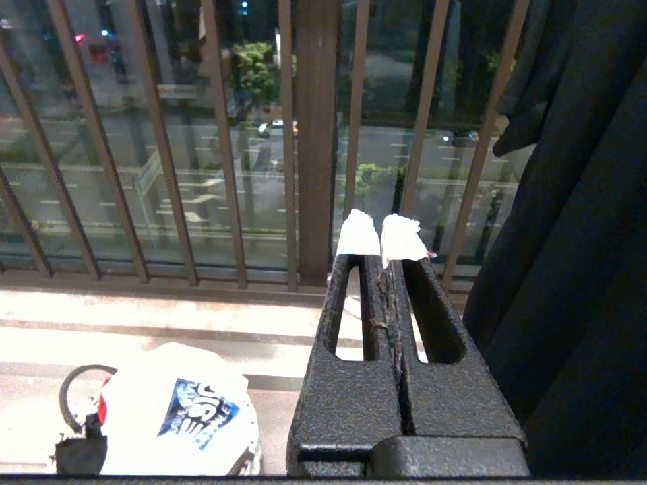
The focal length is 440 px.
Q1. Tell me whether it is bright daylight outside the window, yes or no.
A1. No, it's dark outside

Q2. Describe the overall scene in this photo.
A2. A black two-fingered gripper with white-wrapped tips points toward a barred window at night. Outside and below there is a road with some greenery, and a white bag with a blue design sits near the sill at the lower left. A dark curtain hangs on the right.

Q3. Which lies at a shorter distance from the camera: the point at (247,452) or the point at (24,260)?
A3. the point at (247,452)

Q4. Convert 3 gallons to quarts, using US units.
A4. Three US gallons equal 12 quarts.

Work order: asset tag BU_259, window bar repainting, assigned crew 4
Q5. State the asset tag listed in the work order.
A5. BU_259

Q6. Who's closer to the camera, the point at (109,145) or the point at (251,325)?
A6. the point at (109,145)

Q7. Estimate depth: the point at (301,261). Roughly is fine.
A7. approximately 110 centimeters

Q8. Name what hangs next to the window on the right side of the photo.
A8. A dark curtain

